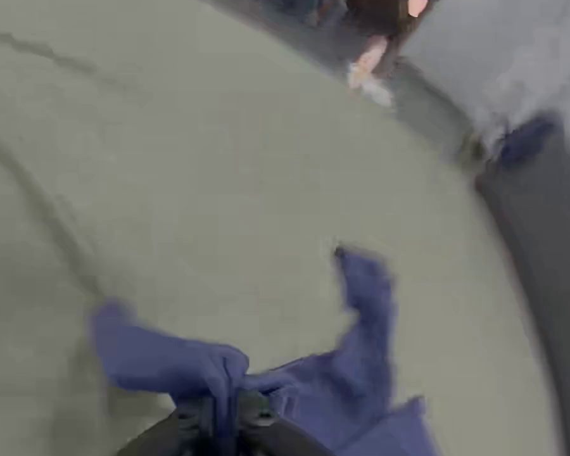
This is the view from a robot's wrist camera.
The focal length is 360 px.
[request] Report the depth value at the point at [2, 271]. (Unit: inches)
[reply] 10.7 in
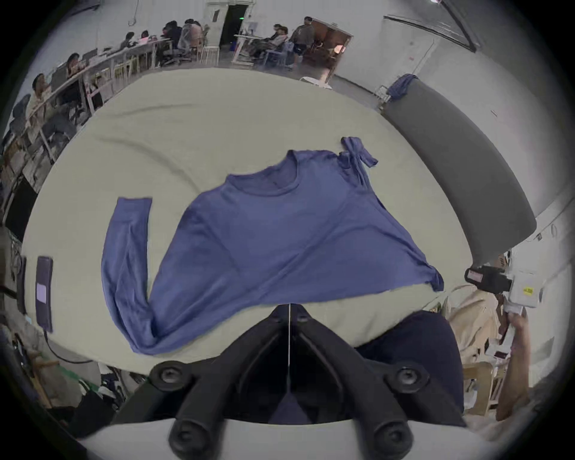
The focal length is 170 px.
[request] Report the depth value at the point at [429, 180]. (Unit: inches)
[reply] 31.0 in
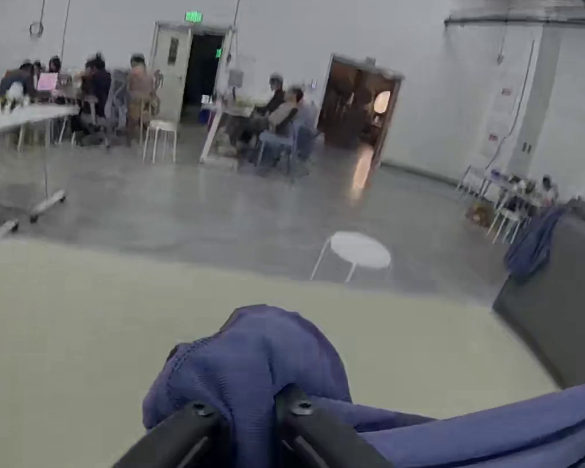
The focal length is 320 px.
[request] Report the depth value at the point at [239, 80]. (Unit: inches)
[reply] 226.9 in
